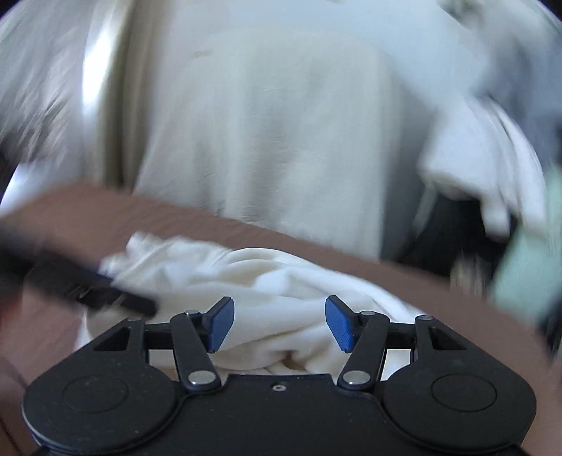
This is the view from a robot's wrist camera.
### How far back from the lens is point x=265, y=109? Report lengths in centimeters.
about 63.6 cm

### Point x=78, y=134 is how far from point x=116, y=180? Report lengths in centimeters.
about 31.4 cm

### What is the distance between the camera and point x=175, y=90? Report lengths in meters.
about 0.742 m

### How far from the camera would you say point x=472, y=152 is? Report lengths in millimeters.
about 505 mm

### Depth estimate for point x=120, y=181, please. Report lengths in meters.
about 1.103 m

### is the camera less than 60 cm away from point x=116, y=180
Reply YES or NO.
NO

